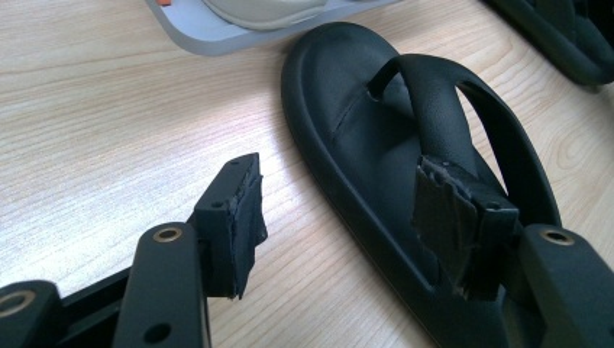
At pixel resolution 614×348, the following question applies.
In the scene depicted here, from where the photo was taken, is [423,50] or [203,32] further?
[423,50]

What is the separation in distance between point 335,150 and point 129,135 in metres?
0.107

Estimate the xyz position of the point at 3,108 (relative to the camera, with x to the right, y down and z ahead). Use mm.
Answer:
(-136, -30, 140)

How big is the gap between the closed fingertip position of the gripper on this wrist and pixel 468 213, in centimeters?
4.6

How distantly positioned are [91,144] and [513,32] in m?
0.409

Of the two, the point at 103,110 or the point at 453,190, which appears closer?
the point at 453,190

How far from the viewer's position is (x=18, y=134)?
0.455 feet

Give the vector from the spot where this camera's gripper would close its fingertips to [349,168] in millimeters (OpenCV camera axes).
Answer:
(14, -5, 63)

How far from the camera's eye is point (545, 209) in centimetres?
18.8

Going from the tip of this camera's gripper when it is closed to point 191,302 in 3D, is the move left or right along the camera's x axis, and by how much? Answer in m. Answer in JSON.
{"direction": "left", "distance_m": 0.029}

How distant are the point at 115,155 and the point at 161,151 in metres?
0.021

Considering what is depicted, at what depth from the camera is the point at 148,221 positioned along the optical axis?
0.477 ft

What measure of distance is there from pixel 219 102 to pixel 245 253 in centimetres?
12.0

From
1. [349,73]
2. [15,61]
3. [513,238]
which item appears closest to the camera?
[513,238]

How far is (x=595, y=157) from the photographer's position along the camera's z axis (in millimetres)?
313

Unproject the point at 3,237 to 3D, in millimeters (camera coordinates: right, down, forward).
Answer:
(-121, 25, 124)

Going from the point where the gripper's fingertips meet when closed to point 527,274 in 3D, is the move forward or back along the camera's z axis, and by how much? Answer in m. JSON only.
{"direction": "back", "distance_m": 0.048}

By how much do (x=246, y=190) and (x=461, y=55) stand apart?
11.14 inches

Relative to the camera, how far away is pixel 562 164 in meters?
0.286

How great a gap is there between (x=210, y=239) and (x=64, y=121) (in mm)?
124

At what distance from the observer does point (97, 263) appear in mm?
132

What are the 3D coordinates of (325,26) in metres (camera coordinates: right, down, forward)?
(0.012, -0.100, 0.213)

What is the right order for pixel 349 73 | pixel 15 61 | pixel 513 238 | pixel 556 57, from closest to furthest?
pixel 513 238
pixel 15 61
pixel 349 73
pixel 556 57

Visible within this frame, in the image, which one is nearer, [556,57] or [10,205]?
[10,205]

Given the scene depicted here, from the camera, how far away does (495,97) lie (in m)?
0.180

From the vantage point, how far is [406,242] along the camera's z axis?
16.3 cm

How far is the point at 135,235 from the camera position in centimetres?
14.1
